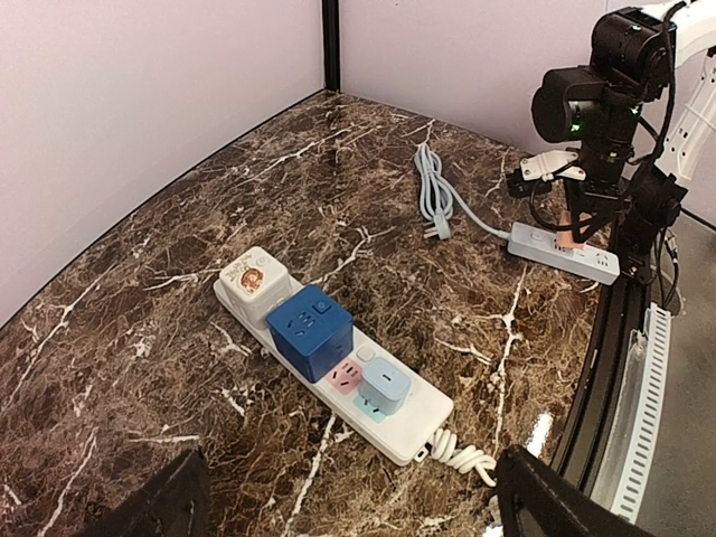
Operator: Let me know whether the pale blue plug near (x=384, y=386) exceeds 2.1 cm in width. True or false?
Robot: True.
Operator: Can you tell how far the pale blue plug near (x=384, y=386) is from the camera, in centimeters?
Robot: 31.6
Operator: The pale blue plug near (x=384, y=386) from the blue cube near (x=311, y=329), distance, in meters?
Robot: 0.081
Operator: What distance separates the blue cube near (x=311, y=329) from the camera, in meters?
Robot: 0.335
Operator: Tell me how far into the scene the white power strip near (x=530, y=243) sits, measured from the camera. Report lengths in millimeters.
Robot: 489
